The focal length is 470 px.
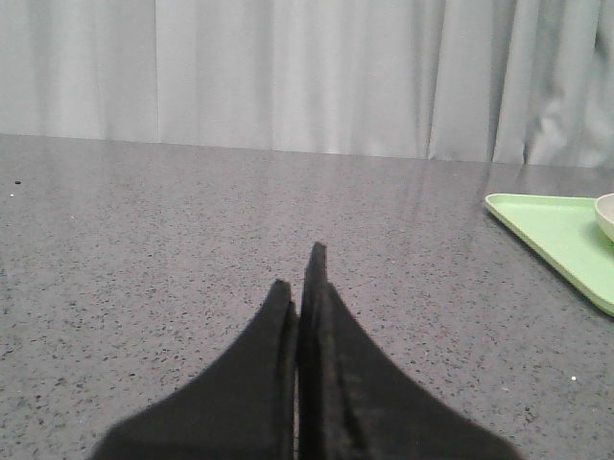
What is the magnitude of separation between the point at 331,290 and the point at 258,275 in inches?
10.12

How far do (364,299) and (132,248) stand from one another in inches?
7.61

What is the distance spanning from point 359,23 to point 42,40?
47.1 centimetres

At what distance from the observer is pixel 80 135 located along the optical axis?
752 millimetres

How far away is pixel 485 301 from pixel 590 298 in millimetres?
75

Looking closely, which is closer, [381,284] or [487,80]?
[381,284]

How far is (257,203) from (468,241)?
0.719 ft

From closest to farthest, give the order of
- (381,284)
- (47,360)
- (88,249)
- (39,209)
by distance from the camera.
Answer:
1. (47,360)
2. (381,284)
3. (88,249)
4. (39,209)

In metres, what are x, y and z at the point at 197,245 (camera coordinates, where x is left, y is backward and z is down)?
(0.094, -0.398, 0.031)

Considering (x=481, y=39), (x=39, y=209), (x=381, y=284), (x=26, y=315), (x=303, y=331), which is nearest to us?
(x=303, y=331)

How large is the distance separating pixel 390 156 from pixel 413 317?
1.630 feet

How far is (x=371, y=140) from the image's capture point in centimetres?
77.2

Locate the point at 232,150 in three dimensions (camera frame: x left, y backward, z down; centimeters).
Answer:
(12.0, -74.7, -9.2)

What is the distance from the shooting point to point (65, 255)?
368 mm

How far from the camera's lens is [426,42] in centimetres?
72.5

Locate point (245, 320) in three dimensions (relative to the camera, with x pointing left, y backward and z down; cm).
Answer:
(4.0, -29.8, 7.1)

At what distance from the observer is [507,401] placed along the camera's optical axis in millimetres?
246

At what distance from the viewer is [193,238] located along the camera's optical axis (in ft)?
1.354

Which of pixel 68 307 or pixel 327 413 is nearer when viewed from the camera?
pixel 327 413

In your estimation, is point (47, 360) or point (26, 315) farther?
point (26, 315)

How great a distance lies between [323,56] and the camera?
2.372 feet

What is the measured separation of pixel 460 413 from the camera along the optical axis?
0.773 feet

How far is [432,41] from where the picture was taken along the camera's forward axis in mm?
725
